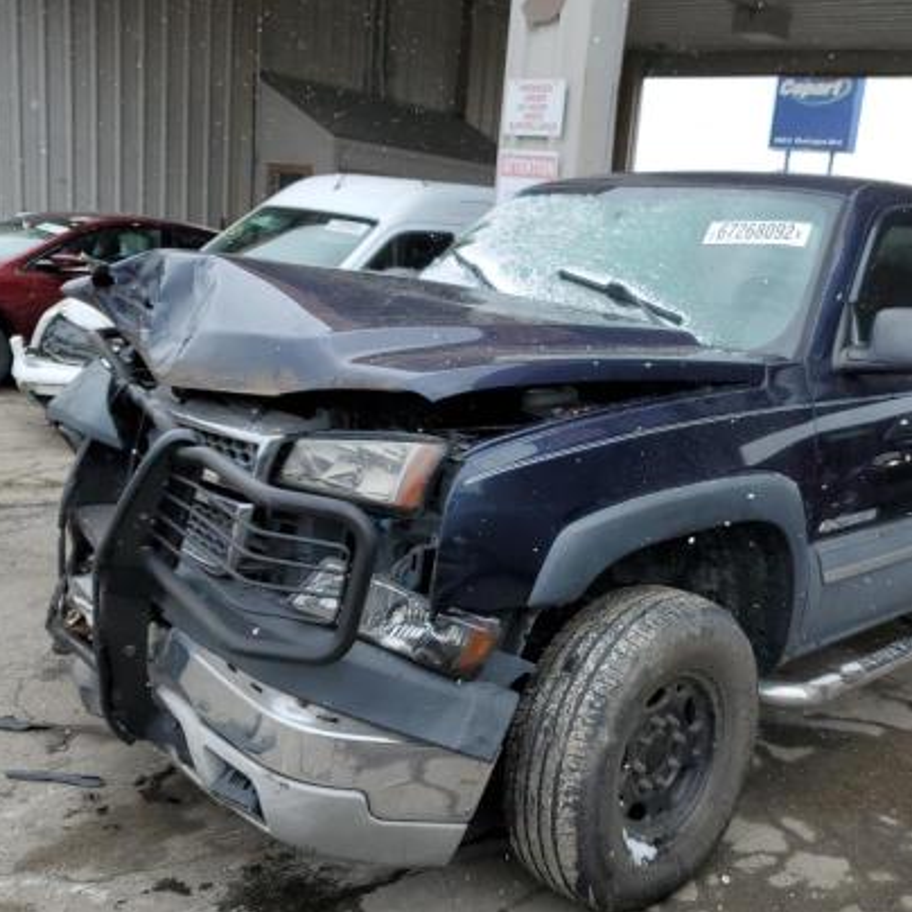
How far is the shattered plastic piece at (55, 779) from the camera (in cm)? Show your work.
Endpoints: (5, 772), (106, 784)
Physical span ≈ 29.2 cm
Apparent span = √((106 - 5)² + (784 - 772)²) = 102 px
Focal length ≈ 1160 px
Depth = focal length · physical span / apparent span = 1160 · 29.2 / 102 = 332.1 cm
